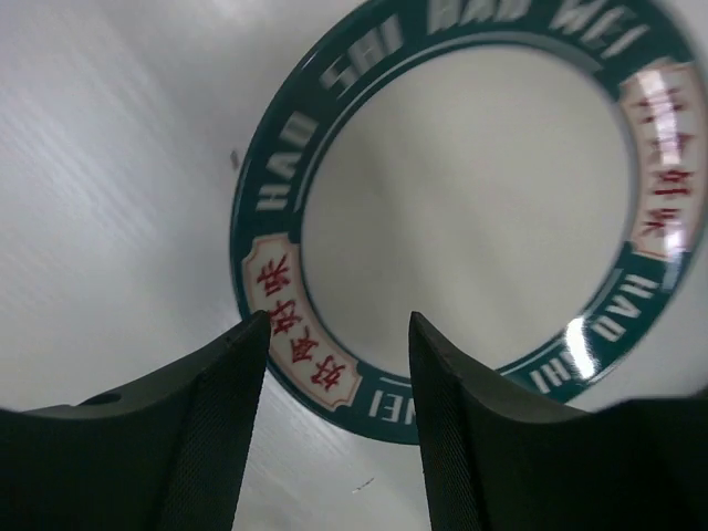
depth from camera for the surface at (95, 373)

7.5 inches

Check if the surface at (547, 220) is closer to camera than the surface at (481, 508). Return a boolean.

False

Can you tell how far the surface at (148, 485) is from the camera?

2.5 inches

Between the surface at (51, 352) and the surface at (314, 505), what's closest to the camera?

The surface at (51, 352)

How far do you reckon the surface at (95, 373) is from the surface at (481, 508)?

7.2 inches

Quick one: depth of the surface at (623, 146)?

7.7 inches

